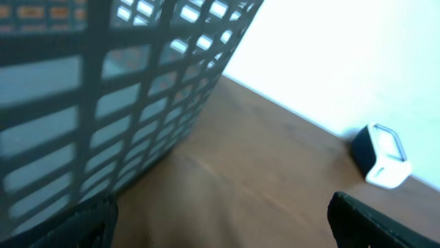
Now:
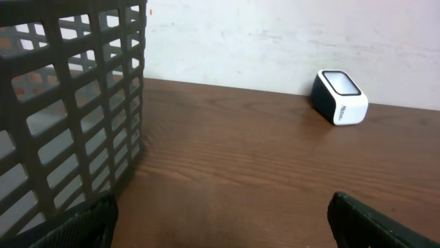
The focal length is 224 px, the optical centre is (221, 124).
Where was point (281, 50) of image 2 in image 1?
[340, 88]
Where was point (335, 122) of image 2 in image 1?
[367, 179]
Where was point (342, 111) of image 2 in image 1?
[379, 172]
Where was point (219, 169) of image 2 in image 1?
[248, 179]
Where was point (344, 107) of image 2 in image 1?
[383, 168]
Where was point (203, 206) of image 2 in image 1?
[225, 208]
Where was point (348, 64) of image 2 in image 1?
[401, 127]
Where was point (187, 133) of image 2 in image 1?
[227, 132]
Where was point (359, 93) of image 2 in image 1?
[403, 159]
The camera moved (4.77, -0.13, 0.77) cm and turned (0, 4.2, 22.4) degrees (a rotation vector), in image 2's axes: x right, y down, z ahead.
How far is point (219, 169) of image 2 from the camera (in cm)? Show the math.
Match in image 1: (248, 179)
Lens distortion: small
Without the rotation = (248, 179) rotated by (0, -4.2, -22.4) degrees = (251, 167)
Shift in x = 251 - 219 = 32 px
Pixels from centre = 251 - 221 = 30 px
Depth = (focal length * move right - pixels from centre * move ahead) / shift = (224 * 4.77 - 30 * 0.77) / 32 = (1068.48 - 23.1) / 32 = 1045.38 / 32 = 32.7 cm
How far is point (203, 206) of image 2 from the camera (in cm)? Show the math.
Match in image 1: (225, 208)
Lens distortion: small
Without the rotation = (225, 208) rotated by (0, -4.2, -22.4) degrees = (241, 203)
Shift in x = 241 - 203 = 38 px
Pixels from centre = 241 - 221 = 20 px
Depth = (focal length * move right - pixels from centre * move ahead) / shift = (224 * 4.77 - 20 * 0.77) / 38 = (1068.48 - 15.4) / 38 = 1053.08 / 38 = 27.7 cm
